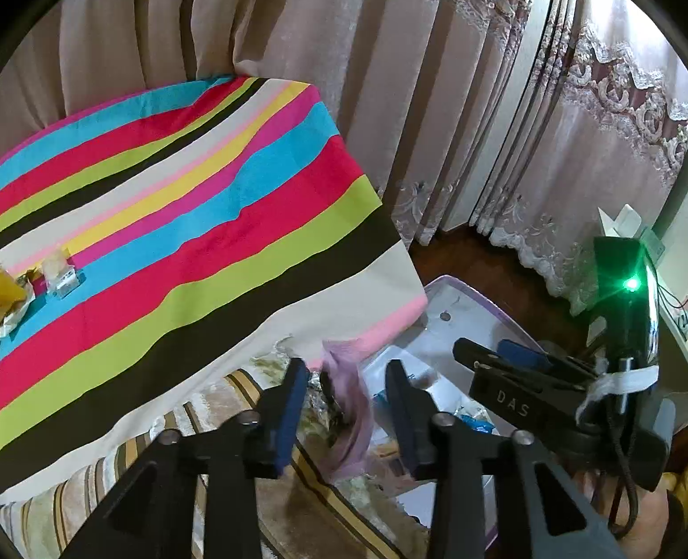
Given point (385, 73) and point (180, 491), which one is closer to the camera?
point (180, 491)

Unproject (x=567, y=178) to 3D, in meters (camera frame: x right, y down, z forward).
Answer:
(1.162, -0.547, 1.007)

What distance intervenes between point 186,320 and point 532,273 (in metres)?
1.933

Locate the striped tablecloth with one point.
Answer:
[193,237]

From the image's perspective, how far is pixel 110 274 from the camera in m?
0.230

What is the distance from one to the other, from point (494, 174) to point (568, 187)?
0.455 metres

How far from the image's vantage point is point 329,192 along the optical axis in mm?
324

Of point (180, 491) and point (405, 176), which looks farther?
point (405, 176)

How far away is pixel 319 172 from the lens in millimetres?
327

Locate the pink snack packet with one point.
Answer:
(351, 415)

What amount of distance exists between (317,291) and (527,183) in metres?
1.509

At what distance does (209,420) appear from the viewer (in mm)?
120

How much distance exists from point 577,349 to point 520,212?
2.919 ft

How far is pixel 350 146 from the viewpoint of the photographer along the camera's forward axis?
67.7 cm

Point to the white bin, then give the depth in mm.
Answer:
[465, 308], 382 mm

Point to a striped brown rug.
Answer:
(75,501)

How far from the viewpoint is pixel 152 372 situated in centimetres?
17.5

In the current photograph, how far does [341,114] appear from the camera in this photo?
59.8 cm

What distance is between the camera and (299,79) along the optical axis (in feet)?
1.403

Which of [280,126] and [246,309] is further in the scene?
[280,126]

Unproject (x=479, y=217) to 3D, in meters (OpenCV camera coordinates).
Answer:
(0.861, -0.403, 1.571)
